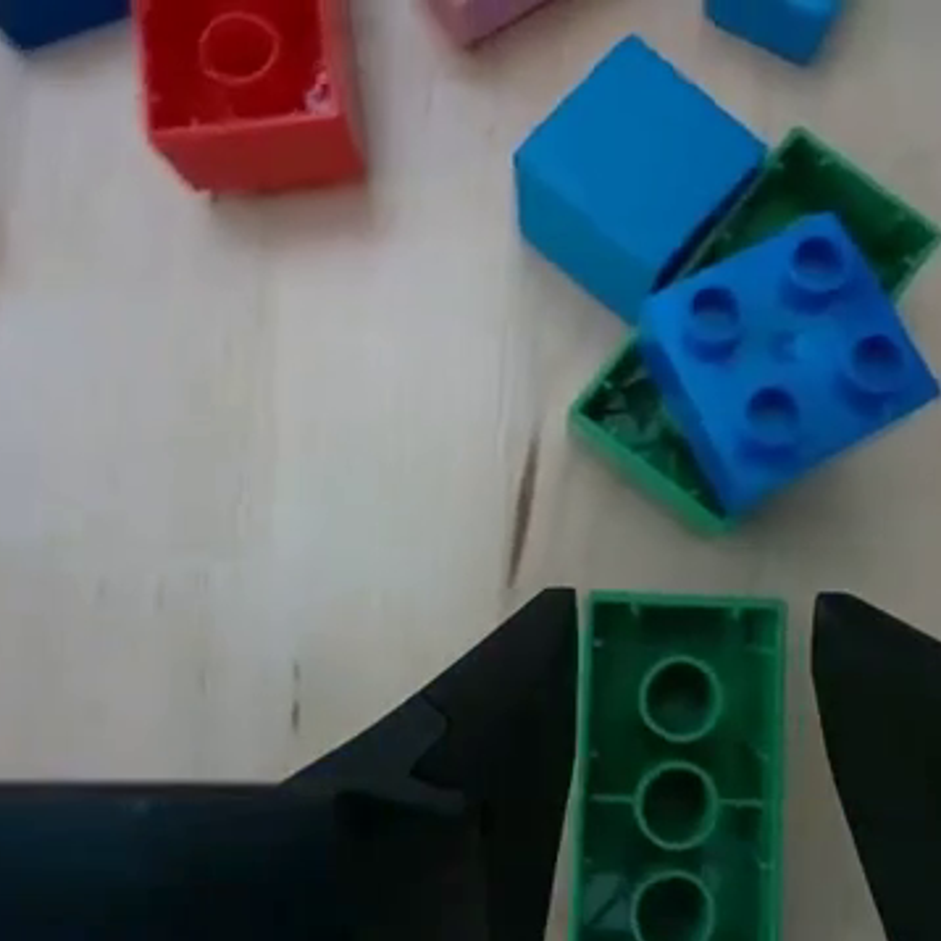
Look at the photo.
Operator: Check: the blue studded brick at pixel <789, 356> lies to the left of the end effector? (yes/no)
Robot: no
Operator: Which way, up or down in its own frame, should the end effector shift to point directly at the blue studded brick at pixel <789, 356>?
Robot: up
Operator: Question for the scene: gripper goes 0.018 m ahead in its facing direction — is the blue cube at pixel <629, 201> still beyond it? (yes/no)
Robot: yes
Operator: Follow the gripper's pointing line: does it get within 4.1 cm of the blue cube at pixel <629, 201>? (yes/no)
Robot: no
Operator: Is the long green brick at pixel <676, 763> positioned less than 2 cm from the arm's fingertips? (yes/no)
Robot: no
